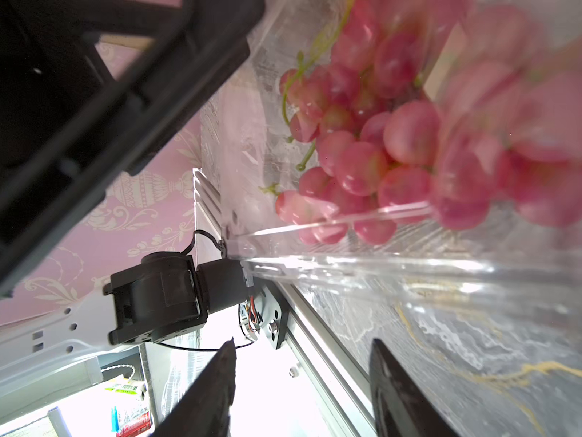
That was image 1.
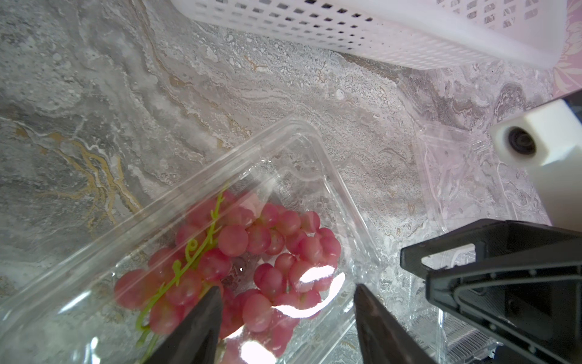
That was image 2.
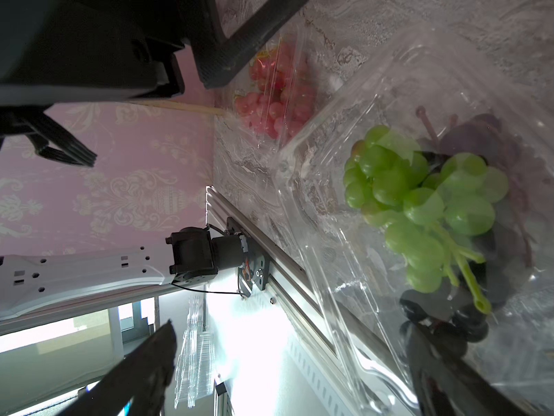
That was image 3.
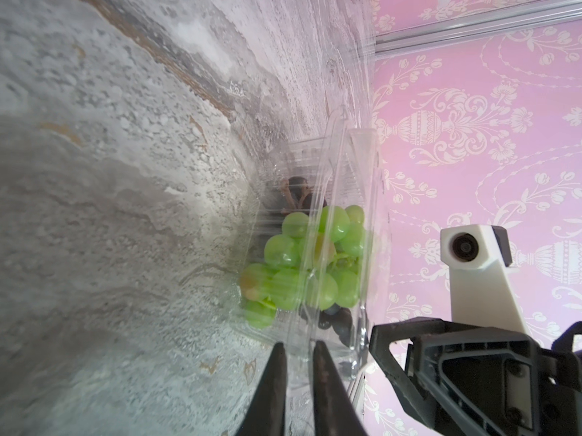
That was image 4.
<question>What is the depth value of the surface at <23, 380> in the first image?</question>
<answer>about 0.235 m</answer>
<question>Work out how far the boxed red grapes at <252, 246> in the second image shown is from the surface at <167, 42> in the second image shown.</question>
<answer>about 0.149 m</answer>
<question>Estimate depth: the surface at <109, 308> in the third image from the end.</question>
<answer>about 0.139 m</answer>
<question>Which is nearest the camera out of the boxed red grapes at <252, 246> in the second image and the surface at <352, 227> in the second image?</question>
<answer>the boxed red grapes at <252, 246> in the second image</answer>
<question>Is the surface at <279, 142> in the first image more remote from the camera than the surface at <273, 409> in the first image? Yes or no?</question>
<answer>no</answer>
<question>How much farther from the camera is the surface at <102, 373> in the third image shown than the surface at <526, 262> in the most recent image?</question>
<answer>0.337 m</answer>
